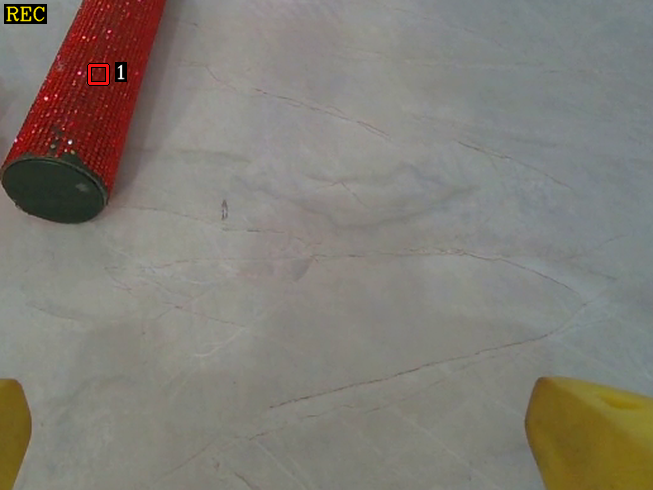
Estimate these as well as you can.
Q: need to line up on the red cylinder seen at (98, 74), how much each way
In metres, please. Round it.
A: Roughly 0.07m left and 0.04m up.
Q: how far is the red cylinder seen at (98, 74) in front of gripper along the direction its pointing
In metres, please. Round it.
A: It's 0.14m.
